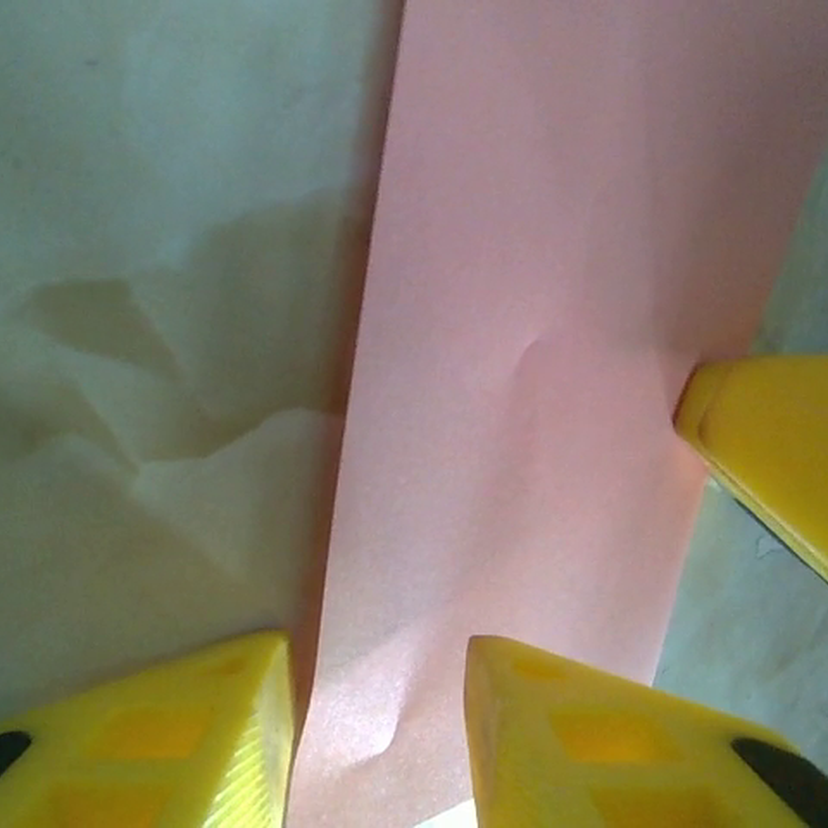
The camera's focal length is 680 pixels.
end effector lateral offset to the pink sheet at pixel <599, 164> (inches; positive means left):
-1.2
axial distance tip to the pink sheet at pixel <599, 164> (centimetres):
3.5
